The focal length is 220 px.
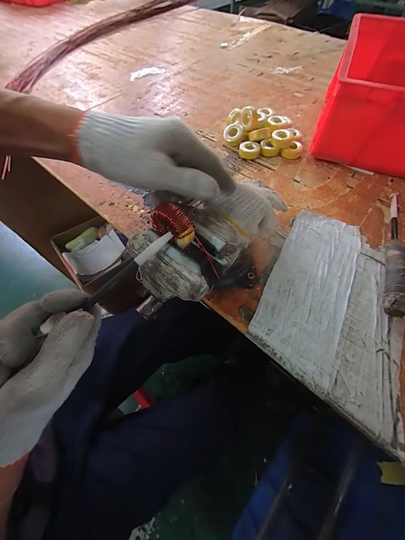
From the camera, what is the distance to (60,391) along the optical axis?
0.18 m

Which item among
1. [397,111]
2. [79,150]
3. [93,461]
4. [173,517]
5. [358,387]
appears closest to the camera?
[79,150]

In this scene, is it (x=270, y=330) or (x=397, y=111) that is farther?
(x=397, y=111)

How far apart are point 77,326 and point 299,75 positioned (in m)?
1.01

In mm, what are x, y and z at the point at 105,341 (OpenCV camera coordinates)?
(-206, 151, 457)

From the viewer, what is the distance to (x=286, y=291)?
0.34 meters

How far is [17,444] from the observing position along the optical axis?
0.17m

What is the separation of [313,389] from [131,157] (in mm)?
342

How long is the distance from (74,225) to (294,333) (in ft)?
3.42

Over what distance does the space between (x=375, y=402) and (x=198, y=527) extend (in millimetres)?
933

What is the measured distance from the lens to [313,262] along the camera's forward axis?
0.37m

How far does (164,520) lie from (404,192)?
1.24 meters

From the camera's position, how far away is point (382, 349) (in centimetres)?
29.7

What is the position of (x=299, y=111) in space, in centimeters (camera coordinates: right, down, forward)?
(28.2, -46.3, 63.5)

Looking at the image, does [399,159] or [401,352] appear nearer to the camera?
[401,352]

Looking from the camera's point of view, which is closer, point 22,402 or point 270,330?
point 22,402

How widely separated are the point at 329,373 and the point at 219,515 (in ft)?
2.95

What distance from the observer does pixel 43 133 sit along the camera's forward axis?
0.20 metres

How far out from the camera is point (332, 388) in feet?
0.90

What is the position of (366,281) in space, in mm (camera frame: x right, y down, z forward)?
(265, 19, 349)

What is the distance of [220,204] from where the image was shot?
289 millimetres

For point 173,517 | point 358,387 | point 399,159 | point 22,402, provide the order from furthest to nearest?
1. point 173,517
2. point 399,159
3. point 358,387
4. point 22,402

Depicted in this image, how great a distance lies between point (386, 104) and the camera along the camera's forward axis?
1.266 feet
